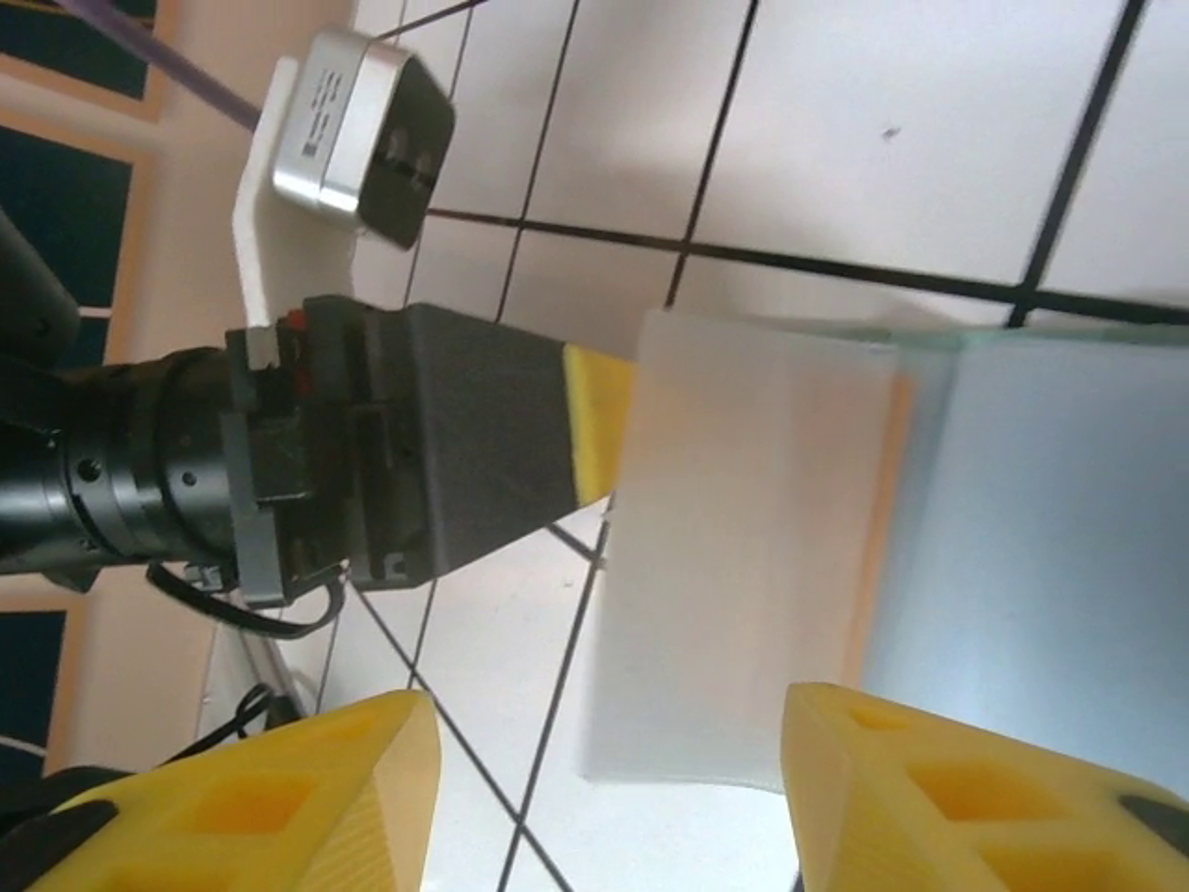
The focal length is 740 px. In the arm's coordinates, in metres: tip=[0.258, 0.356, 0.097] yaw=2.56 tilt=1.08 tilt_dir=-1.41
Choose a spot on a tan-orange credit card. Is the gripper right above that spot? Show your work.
Tan-orange credit card: pixel (887, 484)
Where the gripper would land: (937, 689)
Offset right in the image ≈ -0.004 m
Offset up in the image ≈ 0.041 m
Image right, in the arm's axes = (cos(yaw), sin(yaw)) = (cos(2.56), sin(2.56)) = (-0.836, 0.549)
Image up, in the arm's axes = (-sin(yaw), cos(yaw)) = (-0.549, -0.836)
Move = offset right * image right + offset up * image up = -0.004 * (-0.836, 0.549) + 0.041 * (-0.549, -0.836) = (-0.019, -0.036) m
New position = tip + move = (0.258, 0.356) + (-0.019, -0.036) = (0.239, 0.320) m
Length of the move = sqrt((-0.019)^2 + (-0.036)^2) = 0.041 m
Lined up (within 0.02 m)? 0.041 >= 0.02, so no
